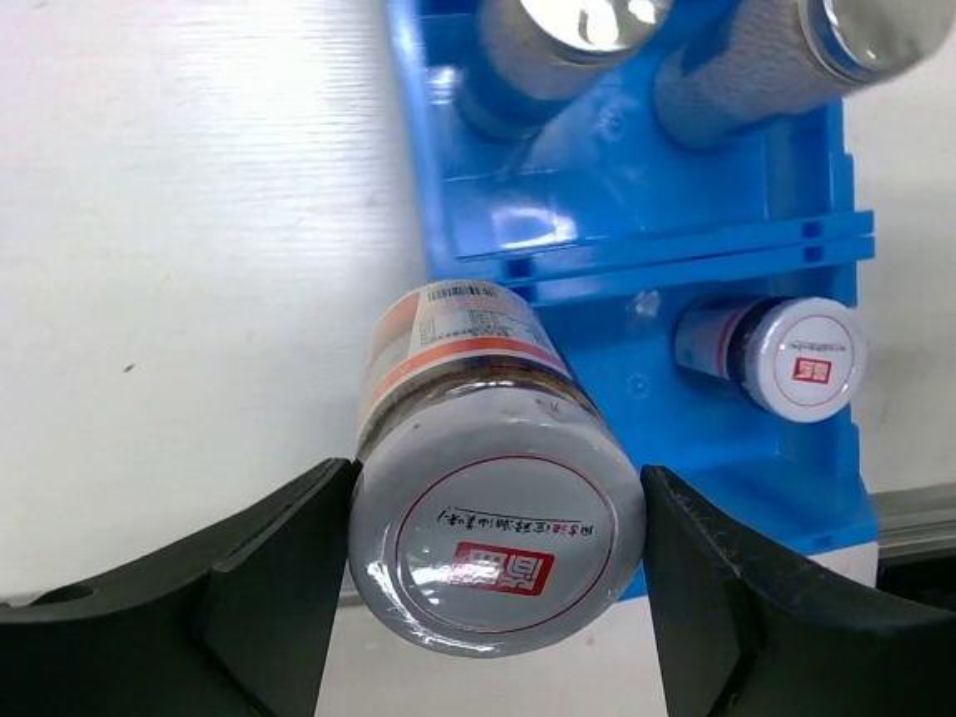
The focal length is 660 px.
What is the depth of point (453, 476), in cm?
12.1
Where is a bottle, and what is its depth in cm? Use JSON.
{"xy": [782, 57], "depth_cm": 25.0}
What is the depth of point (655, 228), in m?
0.384
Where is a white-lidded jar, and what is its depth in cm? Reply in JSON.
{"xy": [792, 353], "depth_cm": 31.1}
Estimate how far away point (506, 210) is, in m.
0.365
